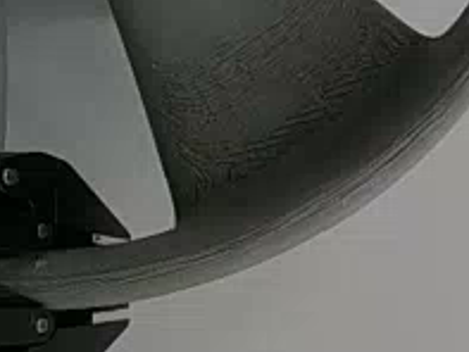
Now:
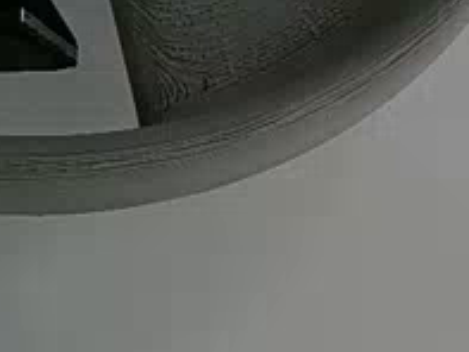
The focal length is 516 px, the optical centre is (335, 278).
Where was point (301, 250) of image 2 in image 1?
[274, 311]
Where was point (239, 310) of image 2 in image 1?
out of view
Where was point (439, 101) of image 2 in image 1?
[406, 181]
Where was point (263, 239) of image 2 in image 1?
[240, 299]
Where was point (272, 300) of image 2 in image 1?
out of view
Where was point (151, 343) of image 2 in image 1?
out of view
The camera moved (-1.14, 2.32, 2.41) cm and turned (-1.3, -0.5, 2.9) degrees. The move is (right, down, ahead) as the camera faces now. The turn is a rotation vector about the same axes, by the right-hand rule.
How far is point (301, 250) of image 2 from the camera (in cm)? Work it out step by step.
Match in image 1: (274, 311)
Lens distortion: small
Corrected for the turn = (274, 311) rotated by (1.3, 0.5, -2.9) degrees = (280, 302)
Parallax in y = 302 - 250 = 52 px
Pixels from centre = 302 - 278 = 24 px
Depth = (focal length · move down - pixels from centre · move ahead) / parallax = (516 · 2.32 - 24 · 2.41) / 52 = (1197.12 - 57.84) / 52 = 1139.28 / 52 = 21.9 cm
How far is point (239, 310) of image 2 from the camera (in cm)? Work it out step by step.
Match in image 1: out of view, so can't triangulate
Depth by eye ≈ 21.5 cm
